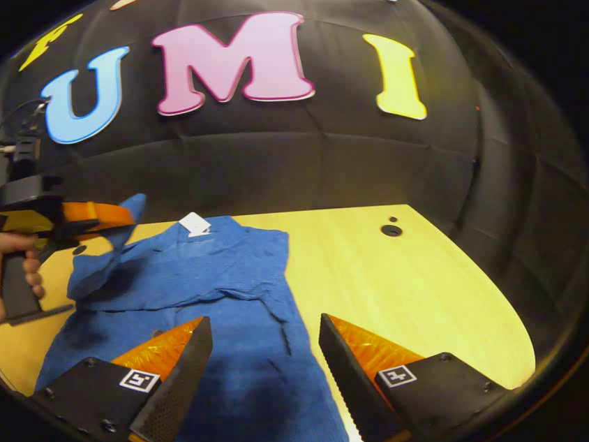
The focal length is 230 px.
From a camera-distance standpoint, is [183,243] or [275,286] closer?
[275,286]

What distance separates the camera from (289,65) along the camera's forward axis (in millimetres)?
385

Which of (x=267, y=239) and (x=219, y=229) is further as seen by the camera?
(x=219, y=229)

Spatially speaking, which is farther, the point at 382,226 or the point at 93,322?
the point at 382,226

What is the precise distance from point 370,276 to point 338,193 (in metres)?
0.309

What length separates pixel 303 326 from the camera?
24.4cm

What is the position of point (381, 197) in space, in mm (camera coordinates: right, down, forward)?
(256, -78, 619)

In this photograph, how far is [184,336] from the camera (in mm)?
97

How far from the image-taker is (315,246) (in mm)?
434

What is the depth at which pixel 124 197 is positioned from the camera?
1.618 ft

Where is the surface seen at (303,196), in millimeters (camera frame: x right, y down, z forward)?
(26, -72, 583)

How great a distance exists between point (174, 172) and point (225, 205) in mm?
169

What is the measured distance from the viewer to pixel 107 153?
1.338ft

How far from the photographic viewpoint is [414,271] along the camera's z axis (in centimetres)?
35.0

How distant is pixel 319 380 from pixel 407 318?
0.516ft

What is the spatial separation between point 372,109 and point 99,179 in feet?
2.488

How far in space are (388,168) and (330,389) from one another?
0.578m

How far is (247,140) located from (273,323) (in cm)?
42.6

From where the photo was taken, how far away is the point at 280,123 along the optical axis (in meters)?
0.461

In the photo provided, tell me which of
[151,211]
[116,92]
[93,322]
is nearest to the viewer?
[93,322]

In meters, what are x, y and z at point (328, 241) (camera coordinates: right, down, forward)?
(0.070, 0.048, 0.451)

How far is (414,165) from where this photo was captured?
1.876ft

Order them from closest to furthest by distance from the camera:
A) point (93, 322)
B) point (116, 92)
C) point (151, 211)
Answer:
point (93, 322)
point (116, 92)
point (151, 211)
